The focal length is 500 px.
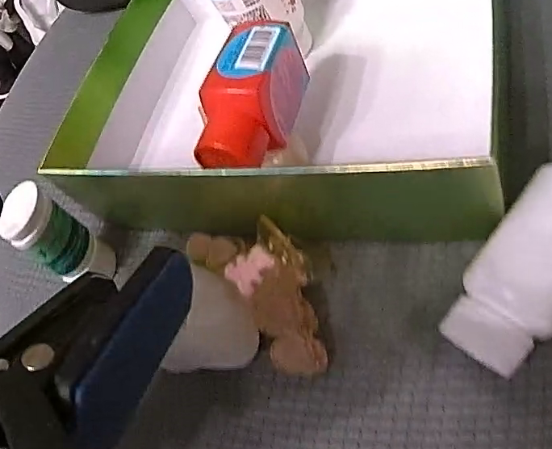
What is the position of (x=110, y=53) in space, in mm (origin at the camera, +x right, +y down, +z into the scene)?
(-126, -115, 335)

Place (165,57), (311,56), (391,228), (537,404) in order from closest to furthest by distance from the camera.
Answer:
1. (537,404)
2. (391,228)
3. (311,56)
4. (165,57)

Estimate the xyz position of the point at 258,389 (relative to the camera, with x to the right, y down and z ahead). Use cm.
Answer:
(-1.2, 8.2, 23.9)

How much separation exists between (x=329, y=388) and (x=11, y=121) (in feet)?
1.494

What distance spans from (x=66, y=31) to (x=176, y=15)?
0.778ft

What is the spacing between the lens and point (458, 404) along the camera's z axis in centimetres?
19.2

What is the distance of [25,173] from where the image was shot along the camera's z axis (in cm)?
43.1

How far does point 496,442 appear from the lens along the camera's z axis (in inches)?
6.96

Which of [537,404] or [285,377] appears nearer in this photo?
[537,404]

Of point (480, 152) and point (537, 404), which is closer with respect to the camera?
point (537, 404)

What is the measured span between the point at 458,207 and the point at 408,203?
0.021m

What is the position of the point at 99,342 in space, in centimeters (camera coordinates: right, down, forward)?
(-3.3, 2.3, 8.7)

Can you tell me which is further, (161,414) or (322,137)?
(322,137)

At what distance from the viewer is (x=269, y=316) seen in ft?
0.734

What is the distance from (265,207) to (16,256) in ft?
0.864

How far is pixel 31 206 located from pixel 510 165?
0.266 m

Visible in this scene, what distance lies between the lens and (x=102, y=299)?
146 millimetres

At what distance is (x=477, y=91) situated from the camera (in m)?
0.255

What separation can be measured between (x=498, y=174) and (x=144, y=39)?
0.298 meters

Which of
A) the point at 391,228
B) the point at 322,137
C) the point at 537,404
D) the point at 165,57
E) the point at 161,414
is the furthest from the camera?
the point at 165,57

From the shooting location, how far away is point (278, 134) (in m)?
0.250

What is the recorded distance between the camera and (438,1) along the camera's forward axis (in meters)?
0.296

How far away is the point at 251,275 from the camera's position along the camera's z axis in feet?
0.762
